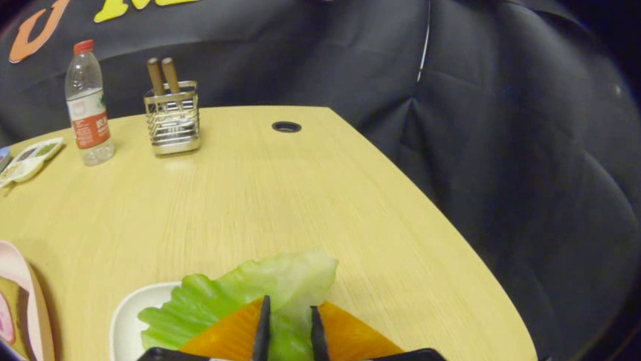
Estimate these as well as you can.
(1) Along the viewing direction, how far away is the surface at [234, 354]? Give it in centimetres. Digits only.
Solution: 6.7
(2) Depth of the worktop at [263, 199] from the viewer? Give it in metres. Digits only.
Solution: 0.265
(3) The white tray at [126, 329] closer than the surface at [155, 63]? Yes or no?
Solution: Yes
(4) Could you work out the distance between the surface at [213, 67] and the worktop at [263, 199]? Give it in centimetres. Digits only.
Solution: 54.3
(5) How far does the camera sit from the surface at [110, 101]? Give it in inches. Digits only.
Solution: 17.8
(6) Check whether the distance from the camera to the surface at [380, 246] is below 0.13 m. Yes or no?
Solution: No
